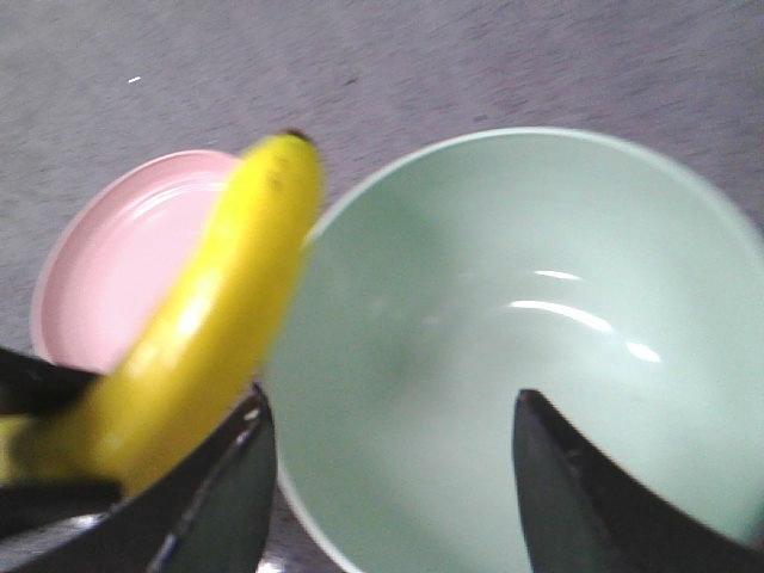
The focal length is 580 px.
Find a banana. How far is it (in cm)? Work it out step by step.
Location: (145, 414)
Edge pixels: (77, 477), (322, 178)
Size in pixels = sqrt((322 - 77)**2 + (477 - 178)**2) = 387 px
Actual size ~ 13.8 cm
Depth = focal length * actual size / size in pixels = 580 * 13.8 / 387 = 20.7 cm
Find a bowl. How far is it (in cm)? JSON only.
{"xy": [564, 263], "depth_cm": 30.4}
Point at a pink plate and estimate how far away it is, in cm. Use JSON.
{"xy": [115, 262], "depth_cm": 47.2}
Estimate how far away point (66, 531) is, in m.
0.349
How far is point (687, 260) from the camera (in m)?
0.237
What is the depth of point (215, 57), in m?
0.591
